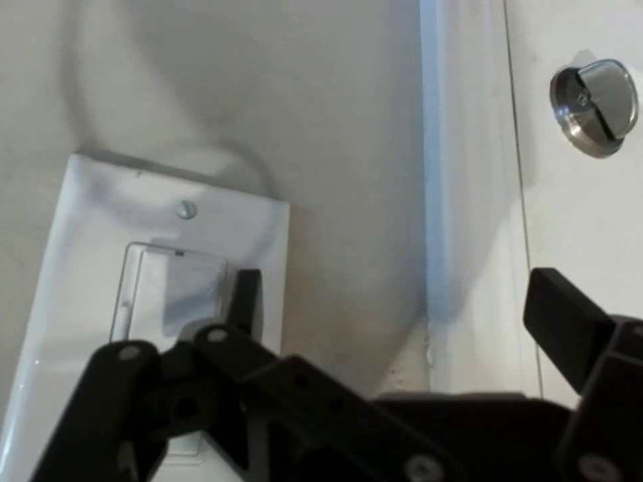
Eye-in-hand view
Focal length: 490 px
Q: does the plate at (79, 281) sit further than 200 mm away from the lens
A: no
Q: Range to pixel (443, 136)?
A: 230 mm
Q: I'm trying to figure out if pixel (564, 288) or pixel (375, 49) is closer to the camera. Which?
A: pixel (564, 288)
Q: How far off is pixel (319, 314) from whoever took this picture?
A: 187 mm
